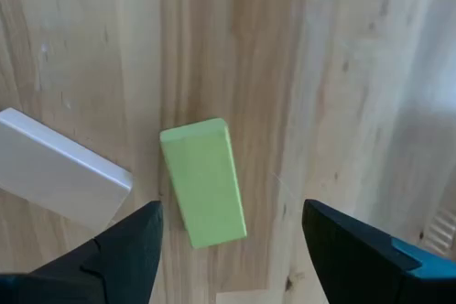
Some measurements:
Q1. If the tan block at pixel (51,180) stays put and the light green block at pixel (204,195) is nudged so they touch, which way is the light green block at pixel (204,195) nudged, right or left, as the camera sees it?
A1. Left.

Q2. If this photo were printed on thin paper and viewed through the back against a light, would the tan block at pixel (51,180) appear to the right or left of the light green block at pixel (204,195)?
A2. Right.

